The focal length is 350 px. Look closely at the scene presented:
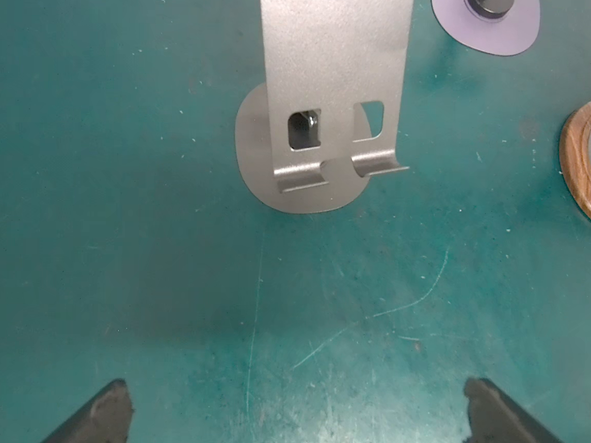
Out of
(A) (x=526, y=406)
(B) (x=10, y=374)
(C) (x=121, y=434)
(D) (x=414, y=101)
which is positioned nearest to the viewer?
(C) (x=121, y=434)

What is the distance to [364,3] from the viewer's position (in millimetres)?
124

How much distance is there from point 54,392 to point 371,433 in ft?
0.505

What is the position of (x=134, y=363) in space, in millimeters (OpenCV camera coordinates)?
(-79, 64, 173)

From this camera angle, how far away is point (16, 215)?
181mm

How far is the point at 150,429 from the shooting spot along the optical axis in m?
0.168

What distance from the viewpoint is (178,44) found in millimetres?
212

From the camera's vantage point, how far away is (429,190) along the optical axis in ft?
0.689

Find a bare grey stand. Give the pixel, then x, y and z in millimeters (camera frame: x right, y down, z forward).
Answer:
(331, 68), at (14, -56, 133)

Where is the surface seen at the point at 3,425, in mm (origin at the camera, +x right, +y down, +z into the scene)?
(-132, 86, 162)

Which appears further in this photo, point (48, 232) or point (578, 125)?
point (578, 125)

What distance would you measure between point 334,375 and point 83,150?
0.177 meters

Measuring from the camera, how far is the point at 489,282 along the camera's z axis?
0.662ft

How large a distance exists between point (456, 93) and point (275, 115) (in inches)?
5.94

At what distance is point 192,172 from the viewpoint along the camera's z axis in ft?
0.643

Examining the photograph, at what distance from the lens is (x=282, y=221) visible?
0.196 metres

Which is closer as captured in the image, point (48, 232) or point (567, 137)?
point (48, 232)

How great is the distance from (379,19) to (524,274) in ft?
0.537
